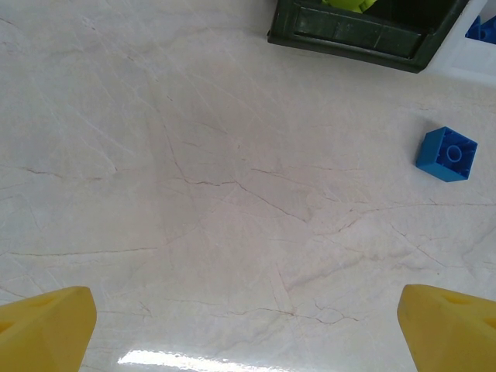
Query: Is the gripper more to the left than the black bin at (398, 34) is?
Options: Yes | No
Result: Yes
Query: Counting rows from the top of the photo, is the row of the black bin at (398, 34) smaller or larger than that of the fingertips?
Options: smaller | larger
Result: smaller
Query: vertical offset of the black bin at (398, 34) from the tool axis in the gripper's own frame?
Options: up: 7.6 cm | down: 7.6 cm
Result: up: 7.6 cm
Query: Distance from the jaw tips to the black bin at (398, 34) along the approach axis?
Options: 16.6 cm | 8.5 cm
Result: 16.6 cm
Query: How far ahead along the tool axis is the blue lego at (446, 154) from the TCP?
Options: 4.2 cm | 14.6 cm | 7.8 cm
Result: 14.6 cm
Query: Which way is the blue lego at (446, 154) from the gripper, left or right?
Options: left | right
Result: right
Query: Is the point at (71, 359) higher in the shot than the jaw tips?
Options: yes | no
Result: no
